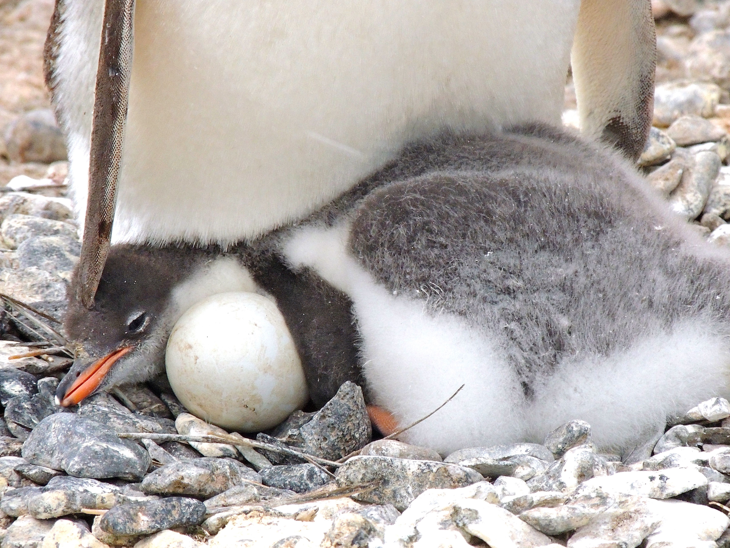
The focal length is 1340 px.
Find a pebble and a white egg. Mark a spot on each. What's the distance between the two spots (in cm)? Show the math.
Pebble: at (401, 478), depth ≈ 50.2 cm
White egg: at (235, 362), depth ≈ 57.9 cm
Difference in the image plane ≈ 8.0 cm
Depth difference = 57.9 − 50.2 = 7.7 cm
Total distance = √(difference in the image plane² + depth difference²) = √(8.0² + 7.7²) = 11.1 cm
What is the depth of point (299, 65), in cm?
56.2
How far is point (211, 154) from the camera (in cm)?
58.3
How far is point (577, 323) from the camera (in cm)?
54.0
